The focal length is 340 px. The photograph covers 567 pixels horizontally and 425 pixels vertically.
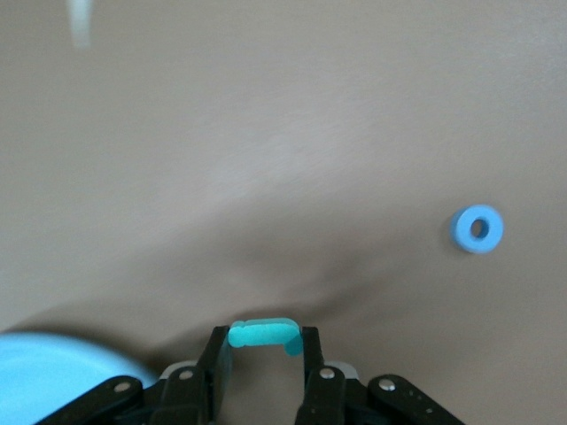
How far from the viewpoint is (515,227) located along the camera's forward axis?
188 millimetres

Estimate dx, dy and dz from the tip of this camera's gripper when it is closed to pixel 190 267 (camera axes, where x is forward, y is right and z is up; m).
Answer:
(0.020, -0.041, 0.035)

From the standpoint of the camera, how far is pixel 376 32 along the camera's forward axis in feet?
0.602

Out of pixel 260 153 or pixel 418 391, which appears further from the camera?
pixel 260 153

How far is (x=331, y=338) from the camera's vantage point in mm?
187

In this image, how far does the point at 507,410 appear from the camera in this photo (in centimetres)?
19.0

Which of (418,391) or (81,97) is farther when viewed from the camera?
(81,97)

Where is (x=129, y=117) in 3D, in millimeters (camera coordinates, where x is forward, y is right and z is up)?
(181, -83, 53)

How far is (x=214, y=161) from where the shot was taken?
183 millimetres

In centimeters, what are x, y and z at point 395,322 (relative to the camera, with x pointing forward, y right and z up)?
(18.8, 6.0, -5.8)

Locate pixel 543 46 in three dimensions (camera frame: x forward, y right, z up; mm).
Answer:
(186, 140, 92)

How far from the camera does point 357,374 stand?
183mm

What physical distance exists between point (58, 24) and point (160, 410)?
7.73 inches

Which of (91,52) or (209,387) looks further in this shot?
(91,52)

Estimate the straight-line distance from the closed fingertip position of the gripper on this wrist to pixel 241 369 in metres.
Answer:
0.034

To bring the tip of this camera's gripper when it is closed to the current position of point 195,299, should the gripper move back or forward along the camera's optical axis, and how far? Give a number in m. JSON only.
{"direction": "forward", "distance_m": 0.020}

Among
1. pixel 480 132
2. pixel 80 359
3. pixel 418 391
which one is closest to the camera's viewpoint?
pixel 418 391

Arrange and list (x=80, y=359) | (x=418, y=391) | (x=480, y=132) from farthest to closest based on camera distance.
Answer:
(x=480, y=132)
(x=80, y=359)
(x=418, y=391)

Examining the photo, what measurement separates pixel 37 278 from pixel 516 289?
261 millimetres

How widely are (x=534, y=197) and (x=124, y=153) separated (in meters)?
0.225

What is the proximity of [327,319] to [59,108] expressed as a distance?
0.182 meters

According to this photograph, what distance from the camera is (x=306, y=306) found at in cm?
18.7

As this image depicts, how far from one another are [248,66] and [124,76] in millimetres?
66

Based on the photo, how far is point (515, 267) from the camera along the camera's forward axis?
189mm

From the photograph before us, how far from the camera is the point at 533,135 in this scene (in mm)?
187

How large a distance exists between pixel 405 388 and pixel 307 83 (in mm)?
149

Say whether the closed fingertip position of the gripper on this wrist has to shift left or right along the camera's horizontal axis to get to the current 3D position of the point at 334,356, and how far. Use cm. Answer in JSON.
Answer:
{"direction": "right", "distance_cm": 3.7}
